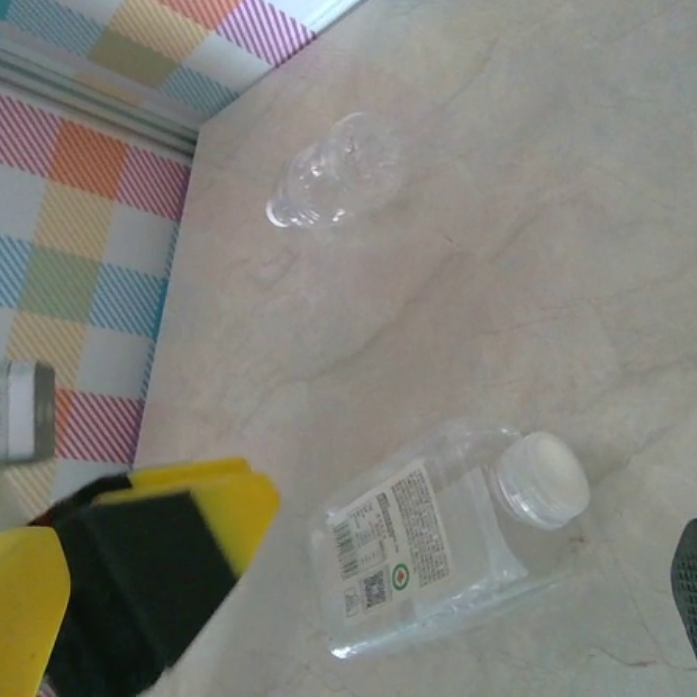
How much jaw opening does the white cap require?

0.037 m.

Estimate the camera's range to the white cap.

0.267 m.

